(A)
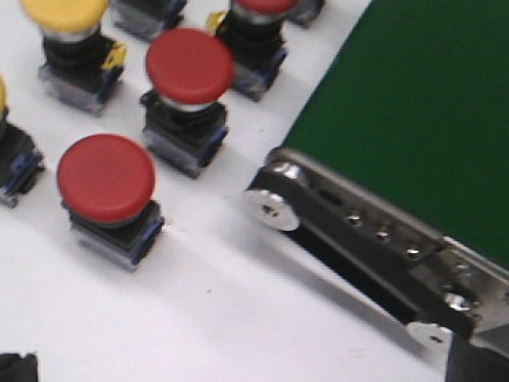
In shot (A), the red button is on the left.
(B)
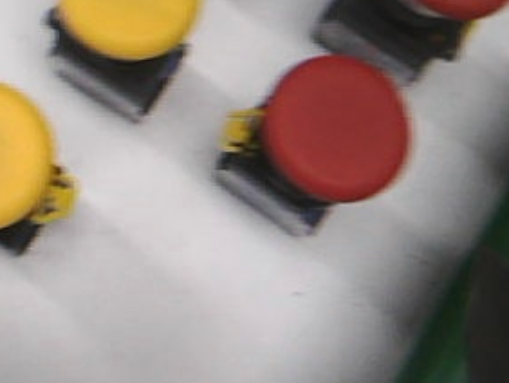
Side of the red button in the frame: right.
